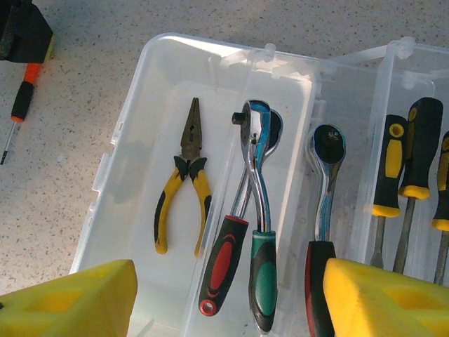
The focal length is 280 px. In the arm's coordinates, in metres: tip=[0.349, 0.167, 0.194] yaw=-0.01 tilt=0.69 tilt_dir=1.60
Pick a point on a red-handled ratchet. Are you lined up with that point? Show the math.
Red-handled ratchet: at (228, 246)
Going straight down, the gripper lands at: (234, 255)
Gap right in the picture ≈ -0.003 m
Gap up in the picture ≈ 0.006 m
Picture right, in the arm's axes = (cos(yaw), sin(yaw)) = (cos(-0.01), sin(-0.01)) = (1.000, -0.010)
Picture up, in the arm's axes = (-sin(yaw), cos(yaw)) = (0.010, 1.000)
Move = gap right × picture right + gap up × picture up = -0.003 × (1.000, -0.010) + 0.006 × (0.010, 1.000) = (-0.003, 0.006) m
Target = tip + move = (0.349, 0.167) + (-0.003, 0.006) = (0.346, 0.173) m
Distance to move = √((-0.003)² + 0.006²) = 0.007 m
Lined up (within 0.02 m)? 0.007 < 0.02, so yes
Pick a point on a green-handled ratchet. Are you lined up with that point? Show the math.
Green-handled ratchet: at (261, 267)
Going straight down, the gripper lands at: (234, 255)
Gap right in the picture ≈ 0.017 m
Gap up in the picture ≈ -0.007 m
Picture right, in the arm's axes = (cos(yaw), sin(yaw)) = (cos(-0.01), sin(-0.01)) = (1.000, -0.010)
Picture up, in the arm's axes = (-sin(yaw), cos(yaw)) = (0.010, 1.000)
Move = gap right × picture right + gap up × picture up = 0.017 × (1.000, -0.010) + (-0.007) × (0.010, 1.000) = (0.017, -0.007) m
Target = tip + move = (0.349, 0.167) + (0.017, -0.007) = (0.366, 0.160) m
Distance to move = √(0.017² + (-0.007)²) = 0.018 m
Lined up (within 0.02 m)? 0.018 < 0.02, so yes
